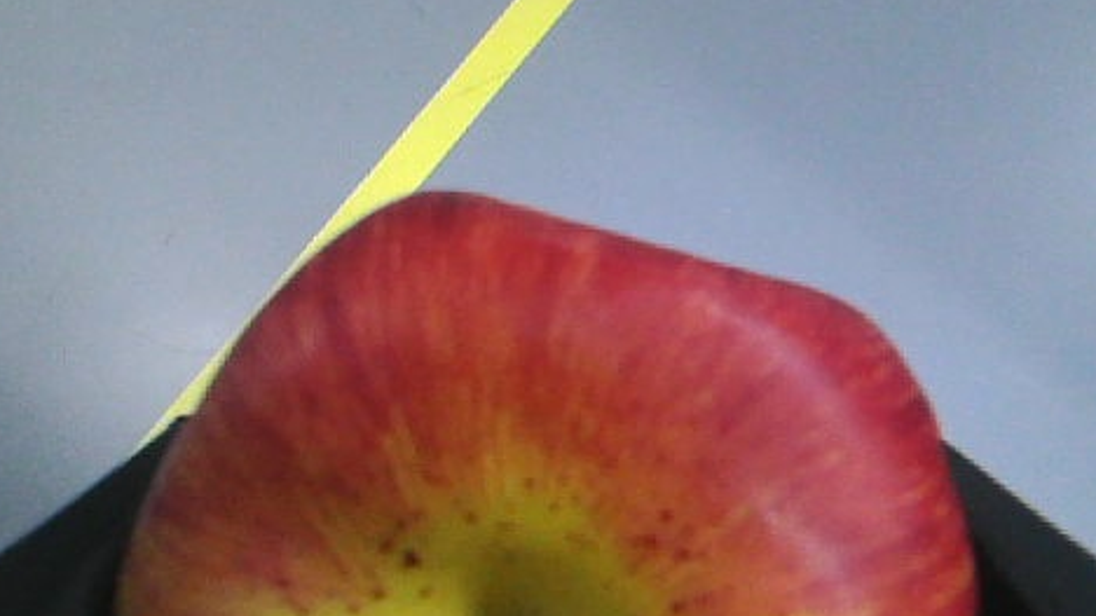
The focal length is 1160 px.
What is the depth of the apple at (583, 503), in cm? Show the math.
Real size ≈ 6.0 cm
Edge pixels: (148, 503), (956, 503)
Apparent size = 956 - 148 = 808 px
Depth = focal length · real size / apparent size = 1160 · 6.0 / 808 = 8.6 cm
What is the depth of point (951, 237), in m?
1.128
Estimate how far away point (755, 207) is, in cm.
117.2
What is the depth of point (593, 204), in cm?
119.6
